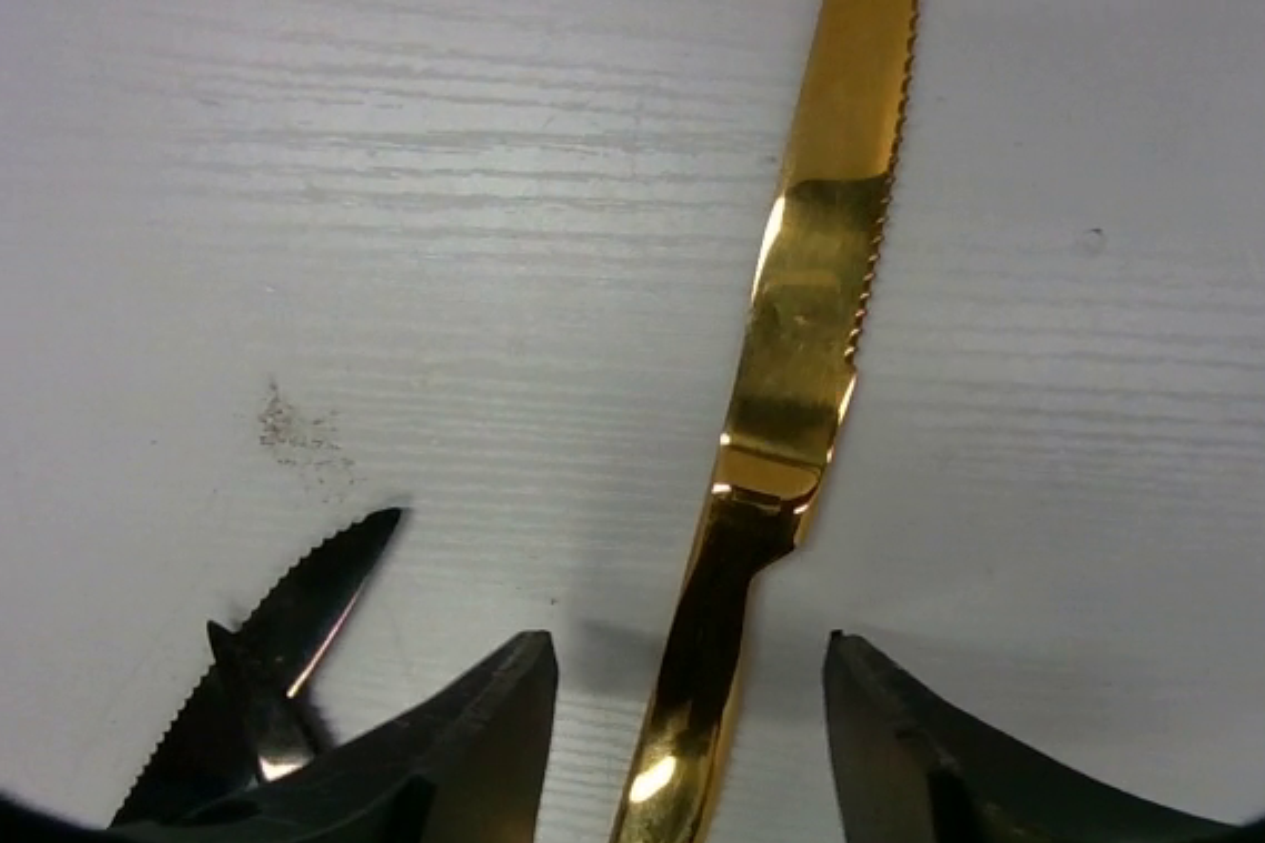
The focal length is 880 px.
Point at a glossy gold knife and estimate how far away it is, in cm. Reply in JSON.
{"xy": [794, 379], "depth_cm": 14.6}
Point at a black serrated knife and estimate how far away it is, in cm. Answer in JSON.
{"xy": [245, 712], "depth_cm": 16.6}
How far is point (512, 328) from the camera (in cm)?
14.9
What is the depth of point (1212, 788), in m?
0.157
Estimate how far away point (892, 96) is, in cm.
13.5
